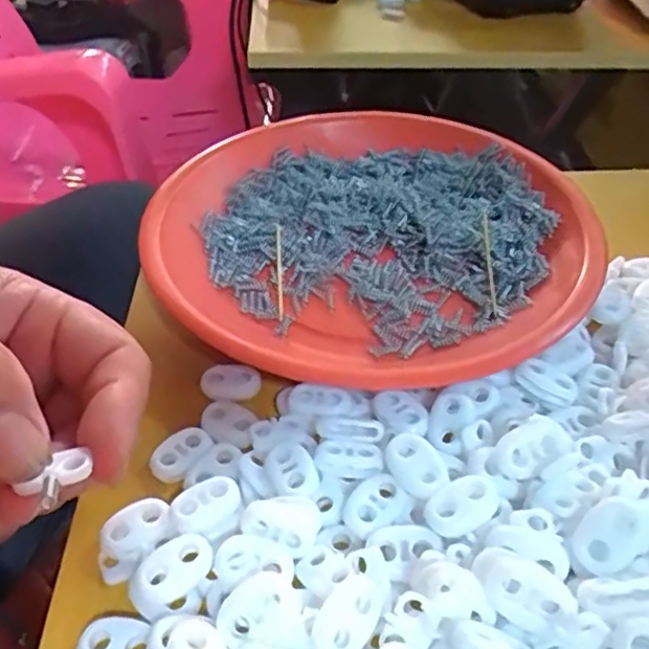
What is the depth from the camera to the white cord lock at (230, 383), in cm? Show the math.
Edges: (200, 381), (261, 384)
Physical size across the view ≈ 2.3 cm
Apparent size = √((261 − 200)² + (384 − 381)²) = 61 px
Focal length ≈ 640 px
Distance from the camera = focal length × physical size / apparent size = 640 × 2.3 / 61 = 24.1 cm
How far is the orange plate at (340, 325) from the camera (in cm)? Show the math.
Edges: (138, 249), (606, 249)
Physical size across the view ≈ 21.2 cm
Apparent size = 606 − 138 = 468 px
Distance from the camera = focal length × physical size / apparent size = 640 × 21.2 / 468 = 29.0 cm
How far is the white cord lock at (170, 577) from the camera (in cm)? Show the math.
Edges: (132, 603), (208, 542)
Physical size across the view ≈ 2.7 cm
Apparent size = √((208 − 132)² + (603 − 542)²) = 97 px
Distance from the camera = focal length × physical size / apparent size = 640 × 2.7 / 97 = 17.8 cm
